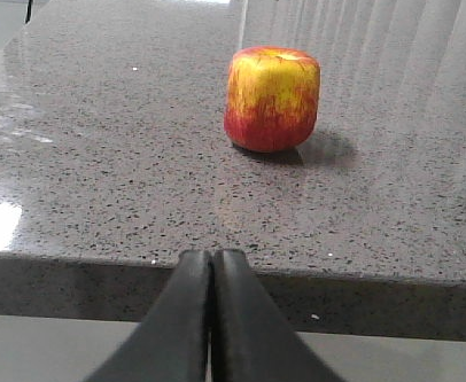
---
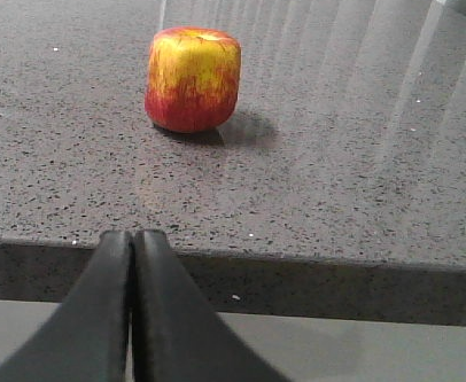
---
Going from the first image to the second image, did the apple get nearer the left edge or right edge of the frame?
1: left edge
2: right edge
1
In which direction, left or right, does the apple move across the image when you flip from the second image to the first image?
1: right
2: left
1
